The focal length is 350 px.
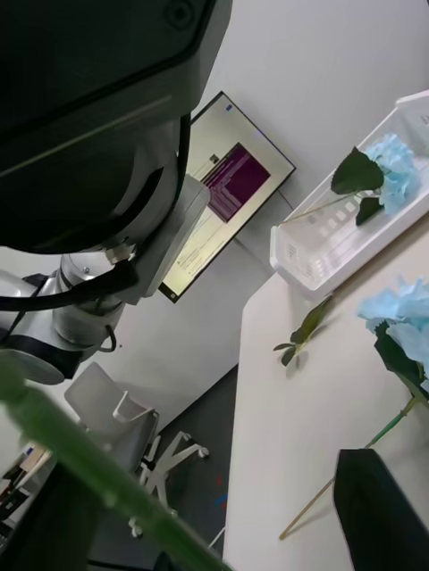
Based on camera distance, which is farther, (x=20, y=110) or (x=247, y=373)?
(x=247, y=373)

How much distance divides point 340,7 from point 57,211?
239.5cm

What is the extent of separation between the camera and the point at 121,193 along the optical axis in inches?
4.17

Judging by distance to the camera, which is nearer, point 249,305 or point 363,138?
point 249,305

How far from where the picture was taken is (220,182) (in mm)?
2064

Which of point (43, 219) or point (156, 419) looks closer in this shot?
point (43, 219)

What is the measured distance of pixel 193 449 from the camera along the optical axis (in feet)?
7.439

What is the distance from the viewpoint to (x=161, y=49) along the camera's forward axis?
0.175 ft

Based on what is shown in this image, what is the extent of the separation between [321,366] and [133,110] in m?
0.487

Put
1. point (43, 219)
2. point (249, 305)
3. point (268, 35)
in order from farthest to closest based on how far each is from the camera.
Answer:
point (268, 35) → point (249, 305) → point (43, 219)

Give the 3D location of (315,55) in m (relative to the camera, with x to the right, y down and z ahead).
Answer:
(0.596, -1.304, 1.957)

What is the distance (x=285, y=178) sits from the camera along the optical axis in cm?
216.0

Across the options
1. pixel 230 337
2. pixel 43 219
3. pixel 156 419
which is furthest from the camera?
pixel 230 337

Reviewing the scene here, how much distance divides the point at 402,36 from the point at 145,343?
2536 mm

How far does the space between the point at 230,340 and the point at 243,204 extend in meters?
1.104

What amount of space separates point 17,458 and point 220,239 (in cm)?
265.3

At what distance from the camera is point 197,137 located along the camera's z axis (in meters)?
2.055

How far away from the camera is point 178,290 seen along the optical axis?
1974 millimetres

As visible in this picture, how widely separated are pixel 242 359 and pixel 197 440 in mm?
1976

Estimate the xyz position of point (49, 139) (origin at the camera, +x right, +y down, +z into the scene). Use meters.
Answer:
(-0.028, -0.026, 0.061)

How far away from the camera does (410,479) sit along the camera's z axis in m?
0.280

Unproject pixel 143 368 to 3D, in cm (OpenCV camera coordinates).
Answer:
(-55.1, 68.1, 290.7)

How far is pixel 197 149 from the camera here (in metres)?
2.048
